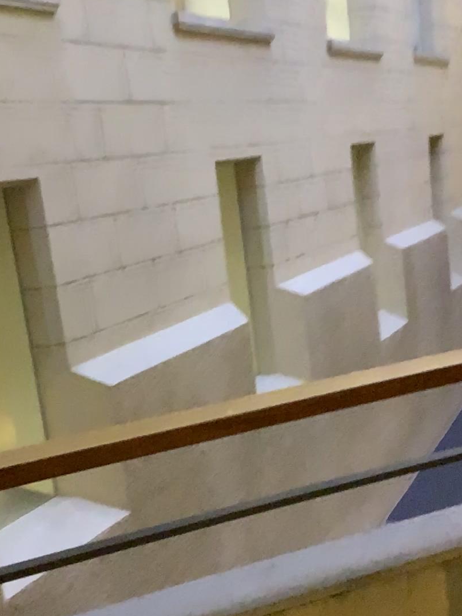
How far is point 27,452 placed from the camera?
1865mm

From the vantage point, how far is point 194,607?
204cm

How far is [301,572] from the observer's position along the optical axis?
215cm

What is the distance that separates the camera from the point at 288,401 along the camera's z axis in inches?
79.8

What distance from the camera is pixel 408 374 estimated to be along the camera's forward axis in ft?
7.09

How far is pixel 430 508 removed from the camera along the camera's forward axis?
2346 mm

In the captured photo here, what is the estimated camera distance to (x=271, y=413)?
6.57 ft

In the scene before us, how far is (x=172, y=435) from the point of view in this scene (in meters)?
1.94

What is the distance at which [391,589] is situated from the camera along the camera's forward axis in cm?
212
